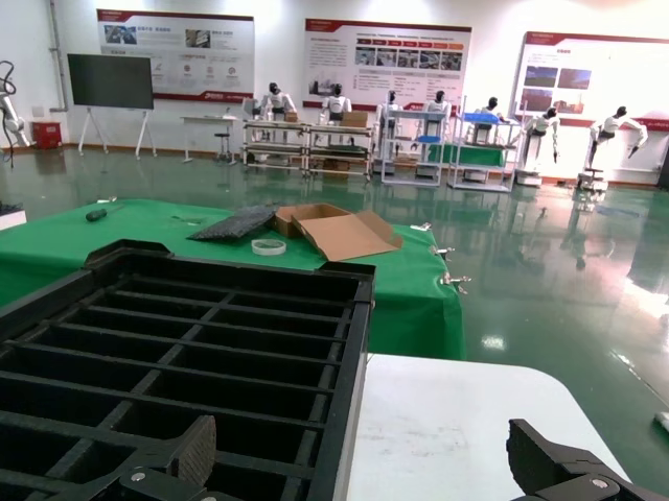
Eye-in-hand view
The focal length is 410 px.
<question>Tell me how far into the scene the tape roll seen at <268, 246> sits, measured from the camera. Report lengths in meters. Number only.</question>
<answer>1.11</answer>
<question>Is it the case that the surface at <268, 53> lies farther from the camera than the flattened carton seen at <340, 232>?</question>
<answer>Yes.</answer>
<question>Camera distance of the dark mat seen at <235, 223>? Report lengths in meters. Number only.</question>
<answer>1.23</answer>
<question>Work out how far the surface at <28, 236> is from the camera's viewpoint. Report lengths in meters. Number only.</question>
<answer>1.06</answer>
